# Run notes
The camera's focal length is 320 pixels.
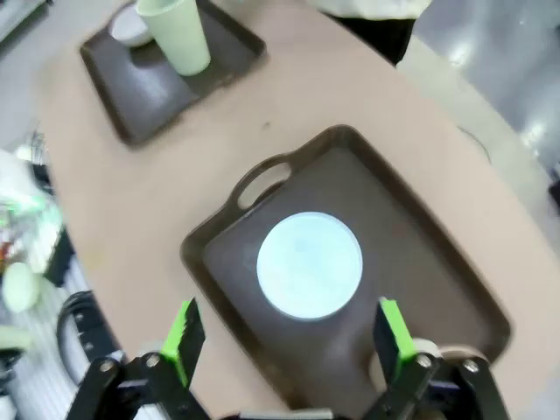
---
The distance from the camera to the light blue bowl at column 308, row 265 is 34.4cm.
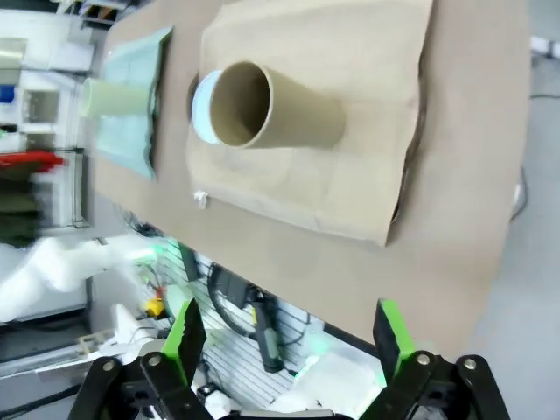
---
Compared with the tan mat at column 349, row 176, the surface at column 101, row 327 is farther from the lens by 341.4cm.
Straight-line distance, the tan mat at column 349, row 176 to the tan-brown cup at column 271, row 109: 16.6cm.
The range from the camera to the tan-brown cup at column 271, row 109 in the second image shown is 25.8cm.
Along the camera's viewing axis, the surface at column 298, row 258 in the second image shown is 47.0cm out.
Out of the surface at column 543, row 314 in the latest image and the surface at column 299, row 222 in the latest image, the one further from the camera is the surface at column 543, row 314 in the latest image.
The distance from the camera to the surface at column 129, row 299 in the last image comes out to 292.1cm.
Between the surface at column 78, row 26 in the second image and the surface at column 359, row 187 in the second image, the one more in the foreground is the surface at column 359, row 187 in the second image.
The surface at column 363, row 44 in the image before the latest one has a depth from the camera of 48.3cm.
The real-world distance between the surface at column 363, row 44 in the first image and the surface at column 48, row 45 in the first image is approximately 230.7cm.
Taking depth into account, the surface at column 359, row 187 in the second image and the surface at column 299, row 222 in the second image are 11.3cm apart.
